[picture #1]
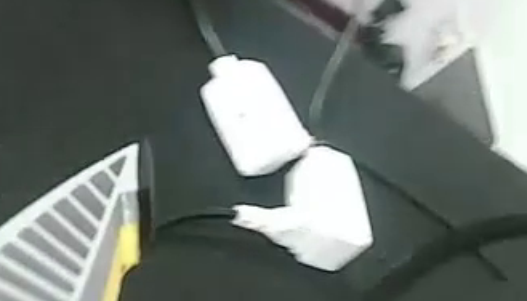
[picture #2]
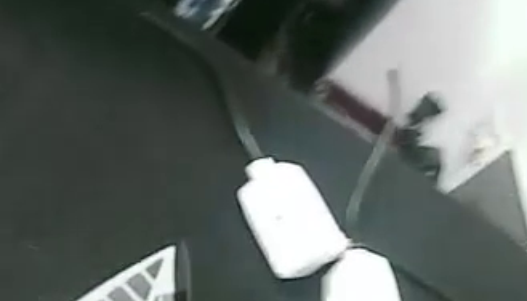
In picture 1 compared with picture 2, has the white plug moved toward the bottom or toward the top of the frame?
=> toward the top
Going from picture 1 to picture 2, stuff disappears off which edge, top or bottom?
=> bottom
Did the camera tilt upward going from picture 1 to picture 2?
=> yes
